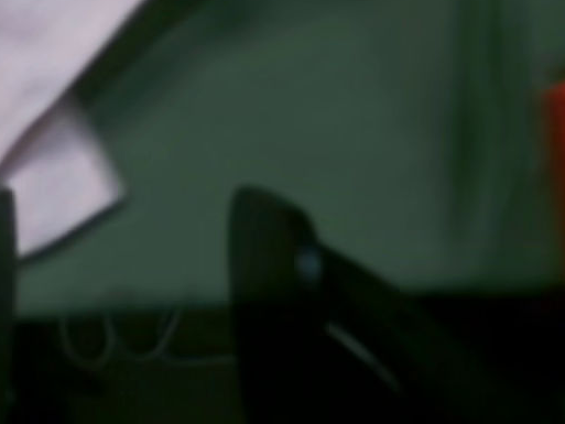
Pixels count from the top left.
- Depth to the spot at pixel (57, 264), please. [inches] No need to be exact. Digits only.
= 5
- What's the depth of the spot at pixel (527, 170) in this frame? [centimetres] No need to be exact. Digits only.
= 15
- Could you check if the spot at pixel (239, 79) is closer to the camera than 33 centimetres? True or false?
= True.
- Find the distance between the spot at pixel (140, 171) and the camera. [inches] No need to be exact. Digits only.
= 5
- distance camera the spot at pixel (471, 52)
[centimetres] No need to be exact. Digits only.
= 15
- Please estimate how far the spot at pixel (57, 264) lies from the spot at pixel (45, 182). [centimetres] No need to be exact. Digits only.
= 2
